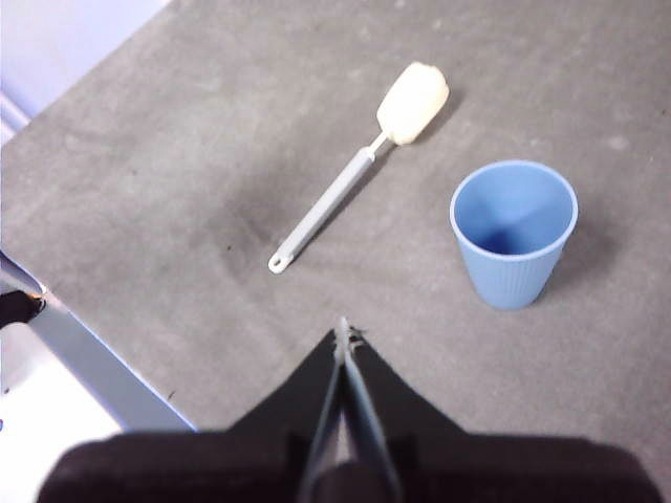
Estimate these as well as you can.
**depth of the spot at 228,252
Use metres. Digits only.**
0.51

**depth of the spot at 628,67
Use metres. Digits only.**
0.50

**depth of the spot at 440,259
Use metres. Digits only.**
0.44

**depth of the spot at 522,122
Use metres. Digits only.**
0.50

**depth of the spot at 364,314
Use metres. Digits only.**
0.43

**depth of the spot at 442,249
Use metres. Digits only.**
0.45

